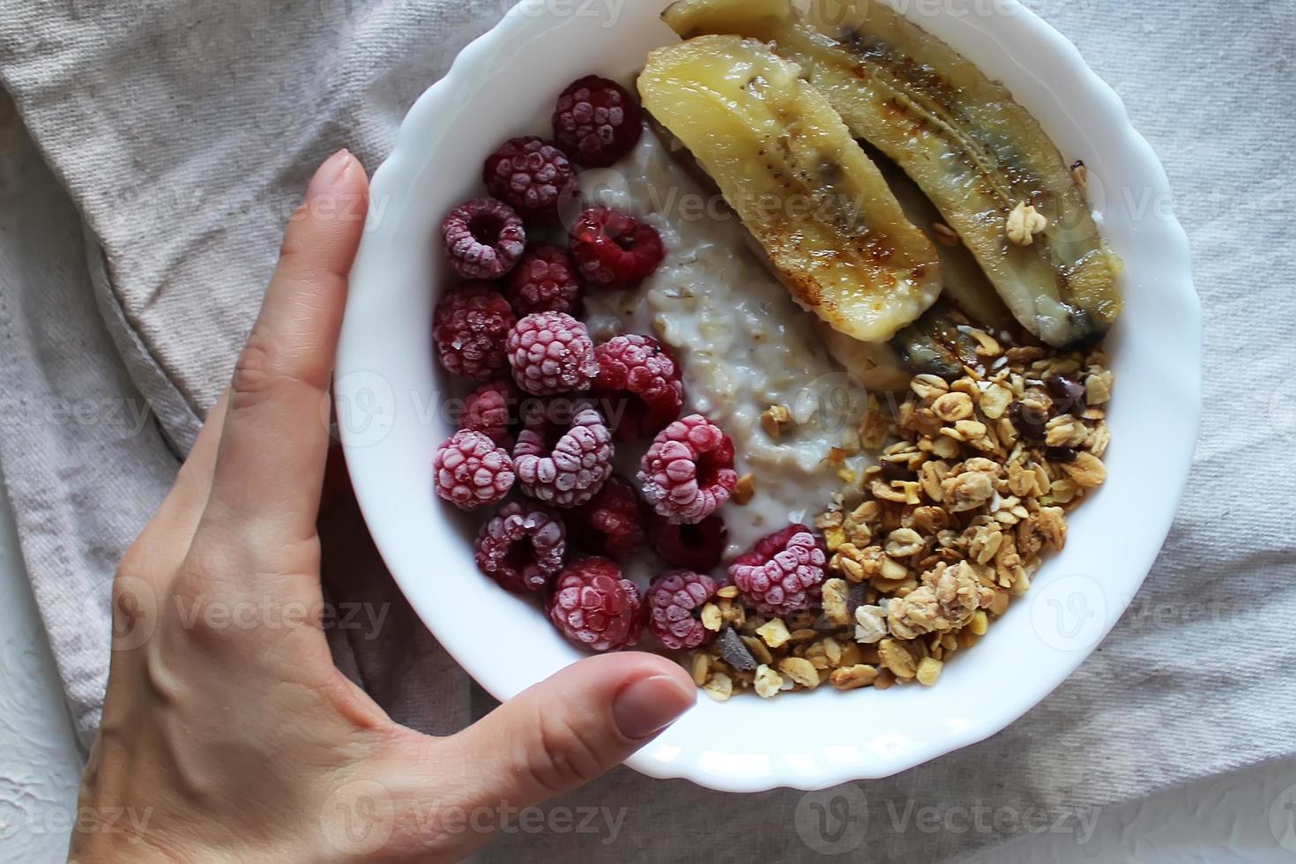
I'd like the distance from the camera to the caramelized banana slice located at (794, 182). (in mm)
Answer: Around 328 mm.
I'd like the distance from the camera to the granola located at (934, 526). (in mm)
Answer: Around 325 mm.
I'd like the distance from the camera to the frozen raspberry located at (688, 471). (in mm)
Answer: Around 318 mm.
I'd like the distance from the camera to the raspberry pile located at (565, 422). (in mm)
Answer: Around 328 mm.
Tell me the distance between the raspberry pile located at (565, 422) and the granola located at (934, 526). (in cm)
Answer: About 7.5 cm, straight-line.
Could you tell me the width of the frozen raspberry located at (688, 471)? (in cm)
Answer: Roughly 2.1 cm.
